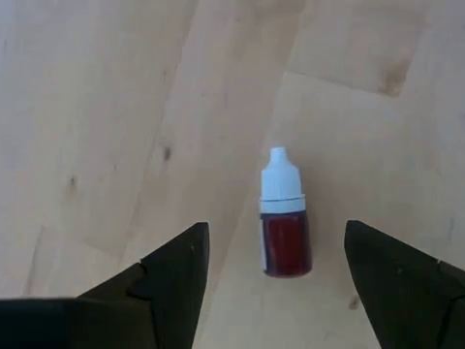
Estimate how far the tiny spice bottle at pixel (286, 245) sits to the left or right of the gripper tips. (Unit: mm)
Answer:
right: 4 mm
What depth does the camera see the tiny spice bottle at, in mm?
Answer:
around 112 mm
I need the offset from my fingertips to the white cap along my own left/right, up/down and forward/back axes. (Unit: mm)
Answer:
right: 2 mm, up: 9 mm, forward: 8 mm
